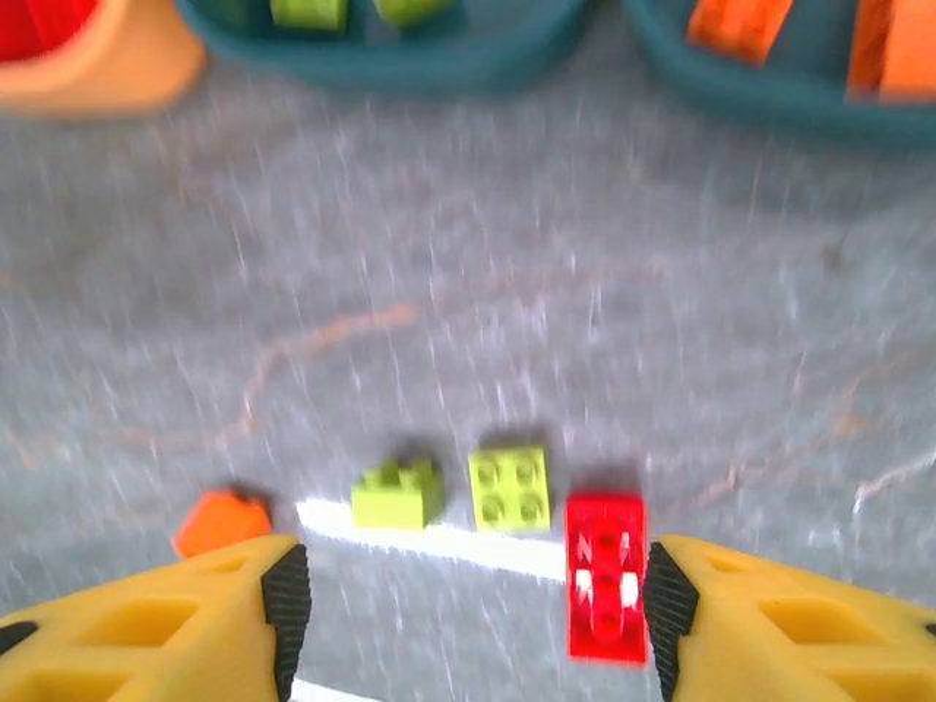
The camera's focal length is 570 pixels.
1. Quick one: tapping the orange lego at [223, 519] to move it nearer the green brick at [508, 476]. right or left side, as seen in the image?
Left
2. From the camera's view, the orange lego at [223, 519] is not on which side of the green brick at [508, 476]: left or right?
Right
